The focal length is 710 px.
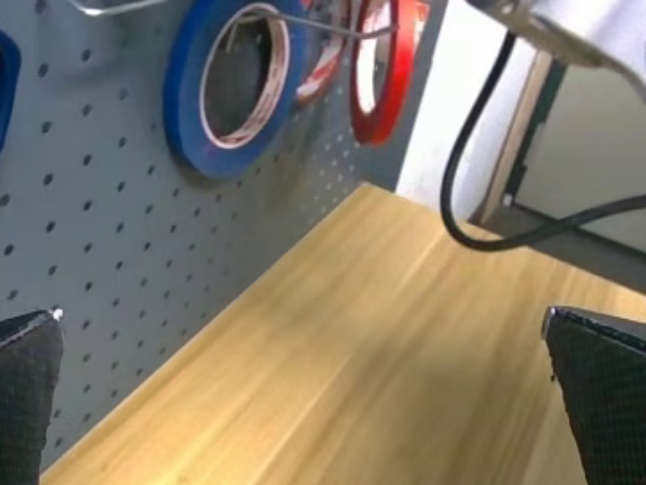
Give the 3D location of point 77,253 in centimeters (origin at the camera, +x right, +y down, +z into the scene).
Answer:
(-11.8, 0.5, 32.5)

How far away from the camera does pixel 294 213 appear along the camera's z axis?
0.57 meters

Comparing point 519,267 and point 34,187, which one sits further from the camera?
point 519,267

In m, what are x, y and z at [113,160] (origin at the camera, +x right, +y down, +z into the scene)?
(-0.099, -0.039, 0.323)

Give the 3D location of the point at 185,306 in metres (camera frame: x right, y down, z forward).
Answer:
(-0.092, 0.043, 0.458)

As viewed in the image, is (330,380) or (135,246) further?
(330,380)

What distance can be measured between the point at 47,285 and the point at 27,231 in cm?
3.7

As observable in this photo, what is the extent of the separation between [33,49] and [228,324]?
29.2 cm

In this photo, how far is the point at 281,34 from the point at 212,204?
11.1cm

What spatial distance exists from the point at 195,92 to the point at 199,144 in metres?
0.03

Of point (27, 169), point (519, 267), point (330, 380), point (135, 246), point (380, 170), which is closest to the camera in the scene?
point (27, 169)

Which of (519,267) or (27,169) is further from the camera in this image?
(519,267)

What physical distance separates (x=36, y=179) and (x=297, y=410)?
24.3 centimetres

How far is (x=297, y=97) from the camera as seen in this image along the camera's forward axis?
1.537 feet

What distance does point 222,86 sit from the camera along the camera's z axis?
0.38m

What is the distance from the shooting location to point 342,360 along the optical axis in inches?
19.76

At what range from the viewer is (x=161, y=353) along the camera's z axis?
0.45 m

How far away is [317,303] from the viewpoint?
21.64 inches

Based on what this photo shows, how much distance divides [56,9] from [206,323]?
0.29 m

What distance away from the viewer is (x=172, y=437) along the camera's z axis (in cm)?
41.2

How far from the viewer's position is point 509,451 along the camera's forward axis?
468 millimetres

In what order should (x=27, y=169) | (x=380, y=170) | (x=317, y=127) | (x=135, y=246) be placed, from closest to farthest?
(x=27, y=169) → (x=135, y=246) → (x=317, y=127) → (x=380, y=170)

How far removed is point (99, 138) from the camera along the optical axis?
0.31 metres
